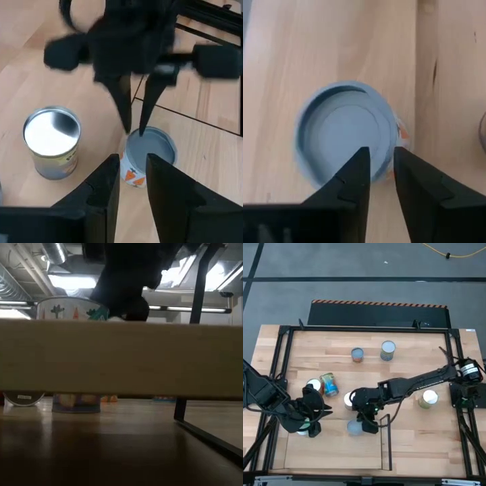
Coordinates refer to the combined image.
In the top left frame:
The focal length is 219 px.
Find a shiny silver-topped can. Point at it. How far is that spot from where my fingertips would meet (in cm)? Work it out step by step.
Where the fingertips would meet: pixel (131, 162), depth ≈ 11.0 cm
Shiny silver-topped can: pixel (52, 134), depth ≈ 25.8 cm
Forward = object depth − fingertip depth = 25.8 − 11.0 = 14.8 cm
Right of the fingertips ≈ -8.0 cm
Down from the fingertips ≈ -0.7 cm
Total distance = √(forward² + right² + down²) = √(14.8² + (-8.0)² + (-0.7)²) = 16.8 cm
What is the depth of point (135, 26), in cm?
15.1
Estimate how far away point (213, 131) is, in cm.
36.5
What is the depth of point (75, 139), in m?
0.26
